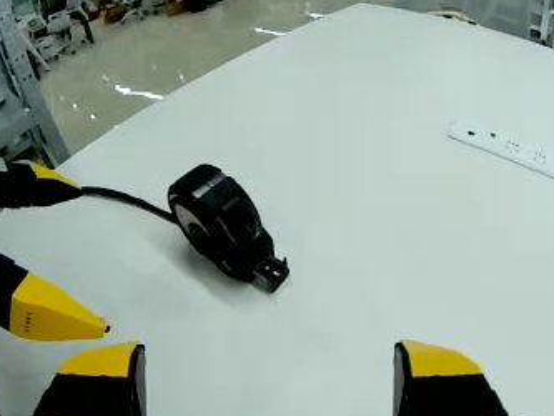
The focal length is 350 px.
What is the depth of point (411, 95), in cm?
50.1
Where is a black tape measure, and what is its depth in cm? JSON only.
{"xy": [213, 210], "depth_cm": 26.0}
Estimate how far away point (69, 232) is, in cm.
36.0
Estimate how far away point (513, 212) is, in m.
0.31
